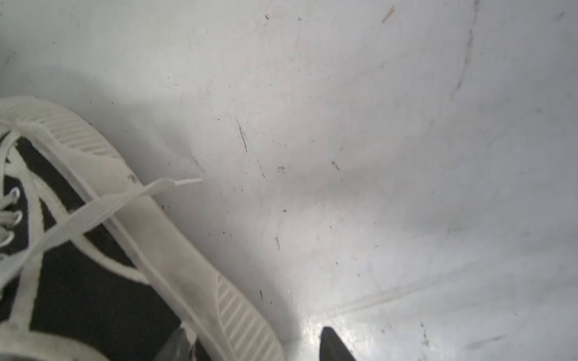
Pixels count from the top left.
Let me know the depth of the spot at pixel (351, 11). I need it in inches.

5.4 in

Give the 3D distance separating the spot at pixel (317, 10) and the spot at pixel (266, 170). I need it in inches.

3.1 in

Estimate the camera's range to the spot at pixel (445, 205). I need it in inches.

5.3 in

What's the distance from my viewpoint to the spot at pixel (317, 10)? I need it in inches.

5.5 in

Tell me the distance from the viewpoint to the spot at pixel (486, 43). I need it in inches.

5.1 in

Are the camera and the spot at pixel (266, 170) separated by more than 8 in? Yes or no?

no

